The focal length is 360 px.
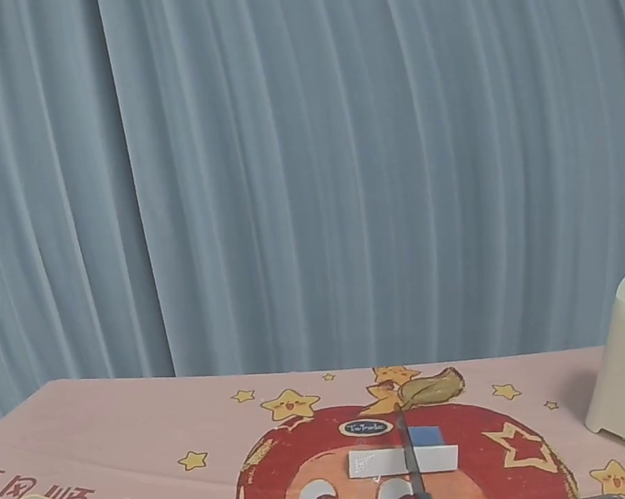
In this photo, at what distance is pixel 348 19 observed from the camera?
3.205 feet

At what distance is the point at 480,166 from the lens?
104.2cm

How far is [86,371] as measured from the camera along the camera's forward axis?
1153 millimetres

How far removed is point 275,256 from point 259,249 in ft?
0.180

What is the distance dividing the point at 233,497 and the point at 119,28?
1219 mm

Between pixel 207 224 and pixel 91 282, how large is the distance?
0.458 meters

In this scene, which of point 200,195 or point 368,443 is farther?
point 200,195

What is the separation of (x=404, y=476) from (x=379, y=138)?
855 mm

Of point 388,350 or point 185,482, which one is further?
point 388,350

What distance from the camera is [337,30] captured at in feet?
3.200

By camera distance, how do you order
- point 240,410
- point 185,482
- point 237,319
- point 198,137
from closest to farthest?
point 185,482, point 240,410, point 198,137, point 237,319

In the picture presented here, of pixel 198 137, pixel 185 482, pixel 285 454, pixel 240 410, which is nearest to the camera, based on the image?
pixel 185 482

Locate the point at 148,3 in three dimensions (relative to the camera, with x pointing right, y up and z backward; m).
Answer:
(-0.427, 0.780, -0.964)

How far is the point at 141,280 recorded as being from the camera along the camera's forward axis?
3.484ft

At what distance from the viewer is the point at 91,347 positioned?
113.2cm

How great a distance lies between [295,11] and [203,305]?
0.904 metres

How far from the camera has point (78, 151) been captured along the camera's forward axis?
0.999m

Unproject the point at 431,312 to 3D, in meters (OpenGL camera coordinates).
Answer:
(0.353, -0.173, -1.096)

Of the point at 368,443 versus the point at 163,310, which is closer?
the point at 368,443

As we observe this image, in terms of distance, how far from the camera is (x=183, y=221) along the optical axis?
107.0 cm

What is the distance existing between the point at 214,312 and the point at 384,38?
0.930 m

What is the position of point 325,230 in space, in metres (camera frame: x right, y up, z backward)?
(0.038, 0.052, -1.062)

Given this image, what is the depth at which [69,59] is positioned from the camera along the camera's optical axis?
0.951 m
